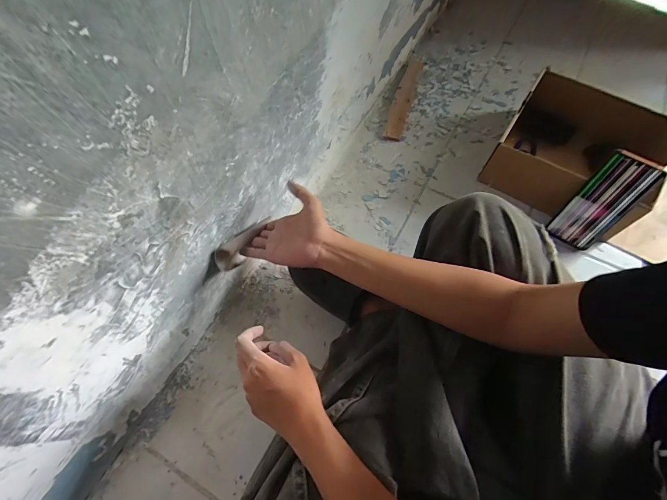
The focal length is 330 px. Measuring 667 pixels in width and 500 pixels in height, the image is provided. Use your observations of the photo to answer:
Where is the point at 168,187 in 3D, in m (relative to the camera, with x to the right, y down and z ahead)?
(-0.154, -0.059, 0.307)

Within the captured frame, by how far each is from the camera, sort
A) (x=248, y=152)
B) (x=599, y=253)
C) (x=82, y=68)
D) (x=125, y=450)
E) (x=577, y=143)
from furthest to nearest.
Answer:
(x=577, y=143), (x=599, y=253), (x=125, y=450), (x=248, y=152), (x=82, y=68)

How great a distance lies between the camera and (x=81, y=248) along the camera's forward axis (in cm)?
25.3

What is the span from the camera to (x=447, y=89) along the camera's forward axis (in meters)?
0.800

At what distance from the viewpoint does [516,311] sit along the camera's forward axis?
32.3 centimetres

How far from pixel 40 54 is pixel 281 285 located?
1.407ft

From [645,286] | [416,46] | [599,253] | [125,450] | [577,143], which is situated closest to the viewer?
[645,286]

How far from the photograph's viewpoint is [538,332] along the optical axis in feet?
1.033

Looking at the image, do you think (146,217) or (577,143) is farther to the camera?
(577,143)

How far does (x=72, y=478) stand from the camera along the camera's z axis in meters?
0.377

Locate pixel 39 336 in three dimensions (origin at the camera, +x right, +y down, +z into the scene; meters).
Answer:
(-0.230, 0.068, 0.256)

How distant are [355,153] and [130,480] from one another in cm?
65.7

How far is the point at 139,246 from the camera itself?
30.7cm

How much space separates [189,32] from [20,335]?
0.259 m

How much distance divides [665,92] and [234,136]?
121.2 centimetres

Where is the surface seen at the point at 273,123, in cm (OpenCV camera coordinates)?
(-7.7, -16.1, 41.5)

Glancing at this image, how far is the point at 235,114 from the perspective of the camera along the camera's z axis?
13.38 inches

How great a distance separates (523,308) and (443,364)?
11.2 centimetres

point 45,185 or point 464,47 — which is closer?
point 45,185

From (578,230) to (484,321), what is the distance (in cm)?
38.0

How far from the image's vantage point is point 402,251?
594 millimetres

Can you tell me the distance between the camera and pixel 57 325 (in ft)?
0.872

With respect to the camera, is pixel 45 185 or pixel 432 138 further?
pixel 432 138
